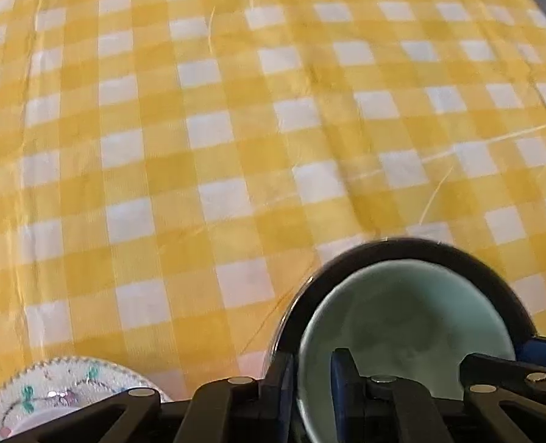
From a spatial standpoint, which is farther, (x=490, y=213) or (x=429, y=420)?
(x=490, y=213)

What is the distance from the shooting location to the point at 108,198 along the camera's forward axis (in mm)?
292

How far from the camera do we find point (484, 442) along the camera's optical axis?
75 millimetres

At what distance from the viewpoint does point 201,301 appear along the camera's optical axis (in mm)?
269

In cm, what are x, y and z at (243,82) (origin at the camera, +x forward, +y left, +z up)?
(33.9, 2.4, 10.7)

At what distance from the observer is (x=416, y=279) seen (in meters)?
0.178

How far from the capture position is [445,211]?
305 mm

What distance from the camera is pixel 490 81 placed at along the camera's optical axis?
365 mm

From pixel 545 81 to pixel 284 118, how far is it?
271 millimetres

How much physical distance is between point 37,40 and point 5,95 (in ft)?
0.213

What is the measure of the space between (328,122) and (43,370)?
255mm

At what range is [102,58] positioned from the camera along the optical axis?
34.3 cm

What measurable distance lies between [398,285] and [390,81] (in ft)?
0.746

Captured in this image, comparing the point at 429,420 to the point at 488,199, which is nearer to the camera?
the point at 429,420

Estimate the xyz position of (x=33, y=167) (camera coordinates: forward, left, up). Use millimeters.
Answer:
(299, 175, 41)

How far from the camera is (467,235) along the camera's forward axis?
0.299 meters

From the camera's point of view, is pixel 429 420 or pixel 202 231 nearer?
pixel 429 420
